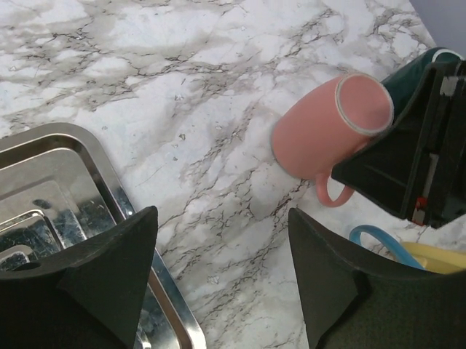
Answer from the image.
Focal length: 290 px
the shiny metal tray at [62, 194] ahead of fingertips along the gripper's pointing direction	6.7 cm
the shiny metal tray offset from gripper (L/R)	left: 14.5 cm
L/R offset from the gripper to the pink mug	right: 8.8 cm
